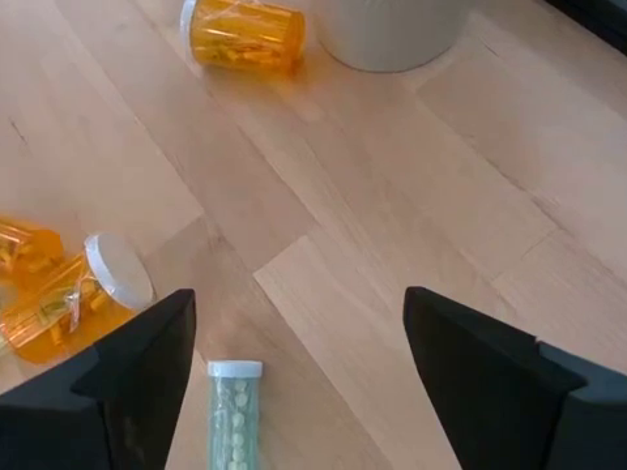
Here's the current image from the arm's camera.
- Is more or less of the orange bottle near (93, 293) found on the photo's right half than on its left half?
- less
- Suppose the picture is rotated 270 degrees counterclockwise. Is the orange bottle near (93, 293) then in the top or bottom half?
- top
